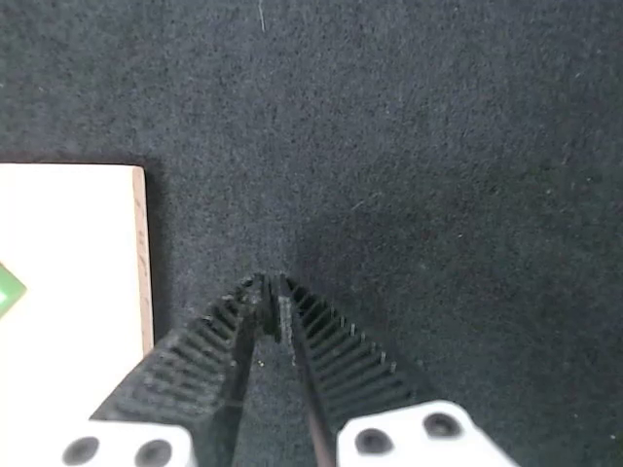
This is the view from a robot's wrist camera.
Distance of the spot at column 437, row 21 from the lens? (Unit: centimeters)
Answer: Estimated at 12 centimeters.
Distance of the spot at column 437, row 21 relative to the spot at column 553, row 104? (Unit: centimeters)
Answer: Straight line: 4 centimeters.
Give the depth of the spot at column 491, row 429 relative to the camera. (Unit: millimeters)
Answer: 143 millimeters, roughly.
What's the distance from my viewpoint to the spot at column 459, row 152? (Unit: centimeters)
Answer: Estimated at 13 centimeters.
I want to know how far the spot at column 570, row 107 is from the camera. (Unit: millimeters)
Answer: Close to 126 millimeters.
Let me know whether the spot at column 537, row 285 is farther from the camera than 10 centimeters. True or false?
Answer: True
